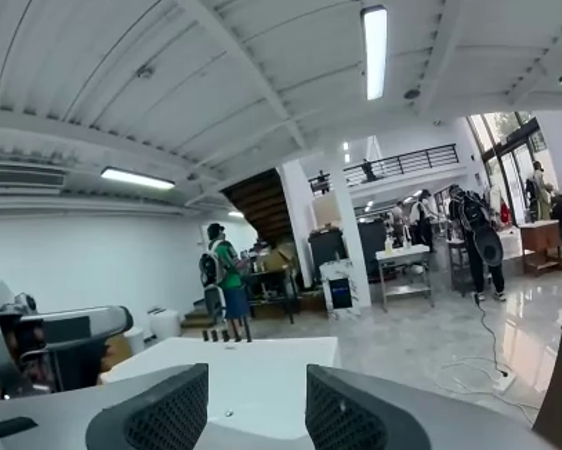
Q: Estimate the distance between the camera and the surface at column 199, row 76.
(A) 3.39 metres (B) 0.93 metres (C) 0.48 metres (D) 1.77 metres
A: (D) 1.77 metres
Q: What is the depth value of the surface at column 209, row 206?
(A) 1.72 metres (B) 4.95 metres (C) 1.02 metres (D) 2.92 metres
A: (B) 4.95 metres
Q: Distance from the surface at column 61, row 221 to the surface at column 95, row 246?
(A) 0.69 metres (B) 0.41 metres (C) 1.97 metres (D) 1.17 metres
A: (A) 0.69 metres
Q: Say the depth of the surface at column 95, row 246.
(A) 1.65 metres (B) 0.63 metres (C) 1.02 metres (D) 2.67 metres
A: (D) 2.67 metres
Q: distance the surface at column 330, row 289 and the surface at column 199, row 76
(A) 5.32 metres (B) 9.57 metres (C) 2.96 metres (D) 1.64 metres
A: (C) 2.96 metres
Q: Is the surface at column 205, row 86 more in the foreground than the surface at column 61, row 221?
(A) Yes (B) No
A: (A) Yes
Q: So how far away from us is the surface at column 390, row 112 in this picture?
(A) 3.08 metres (B) 5.09 metres
A: (A) 3.08 metres
